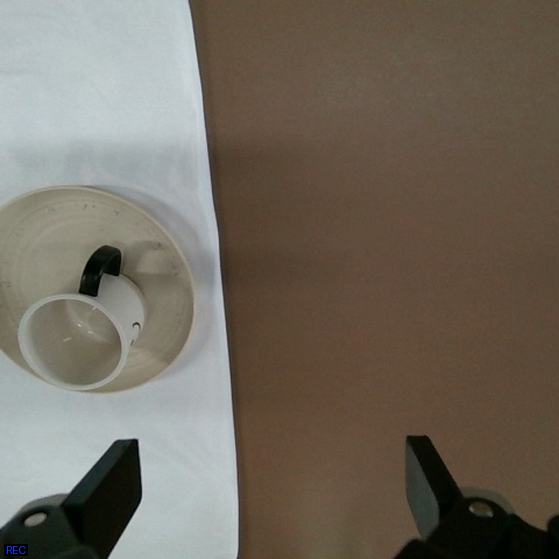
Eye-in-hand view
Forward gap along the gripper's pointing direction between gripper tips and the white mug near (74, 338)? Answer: about 0.321 m
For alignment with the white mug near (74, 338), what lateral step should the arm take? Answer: left by 0.235 m
